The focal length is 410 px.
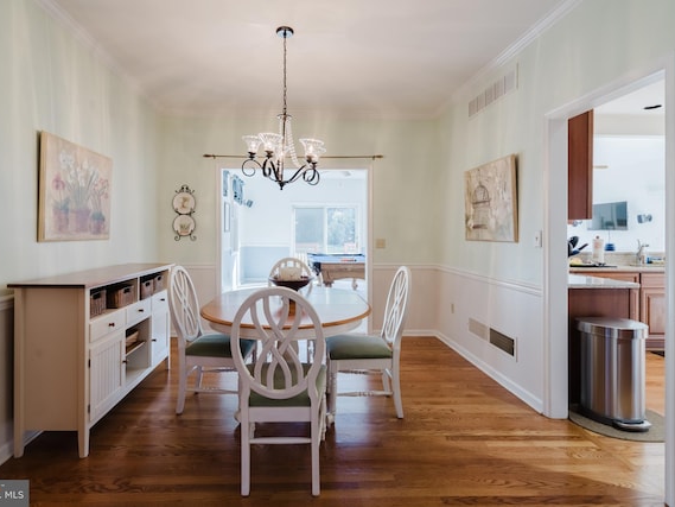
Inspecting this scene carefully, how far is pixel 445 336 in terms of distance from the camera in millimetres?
4709

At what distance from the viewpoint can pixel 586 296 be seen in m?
3.01

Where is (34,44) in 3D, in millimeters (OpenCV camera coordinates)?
(-1810, -1248, 2399)

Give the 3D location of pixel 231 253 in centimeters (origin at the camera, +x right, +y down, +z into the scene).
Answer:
(-188, 0, 722)

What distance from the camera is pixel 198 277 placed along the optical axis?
4.73 meters

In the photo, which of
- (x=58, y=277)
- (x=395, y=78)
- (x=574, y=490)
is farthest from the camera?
(x=395, y=78)

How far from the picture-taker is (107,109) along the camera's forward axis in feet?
11.1

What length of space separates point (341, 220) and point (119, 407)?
7872 mm

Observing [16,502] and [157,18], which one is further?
[157,18]

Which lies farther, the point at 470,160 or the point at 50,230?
the point at 470,160

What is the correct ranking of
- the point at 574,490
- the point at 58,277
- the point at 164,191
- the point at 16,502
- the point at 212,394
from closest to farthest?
the point at 16,502
the point at 574,490
the point at 58,277
the point at 212,394
the point at 164,191

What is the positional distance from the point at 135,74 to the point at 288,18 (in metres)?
1.76

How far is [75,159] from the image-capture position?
110 inches

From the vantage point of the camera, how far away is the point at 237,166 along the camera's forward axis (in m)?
4.70

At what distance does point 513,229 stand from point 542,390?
1172mm

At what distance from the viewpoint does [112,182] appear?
3449 mm

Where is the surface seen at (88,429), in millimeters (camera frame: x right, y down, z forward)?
(-1354, 953, 2187)

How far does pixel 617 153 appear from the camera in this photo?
534 cm

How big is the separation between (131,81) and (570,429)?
4.50 metres

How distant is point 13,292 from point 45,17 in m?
1.72

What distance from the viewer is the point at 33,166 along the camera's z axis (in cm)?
238

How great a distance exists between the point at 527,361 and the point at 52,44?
12.8 feet
